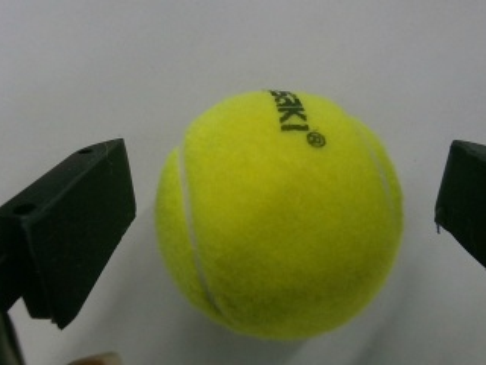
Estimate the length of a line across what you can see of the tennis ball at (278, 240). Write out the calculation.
Physical size: about 5.6 cm
Opposite edges: (278, 92), (278, 338)
Size in the image = 338 - 92 = 246 px
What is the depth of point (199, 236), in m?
0.07
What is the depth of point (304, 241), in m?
0.07
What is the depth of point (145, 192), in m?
0.12
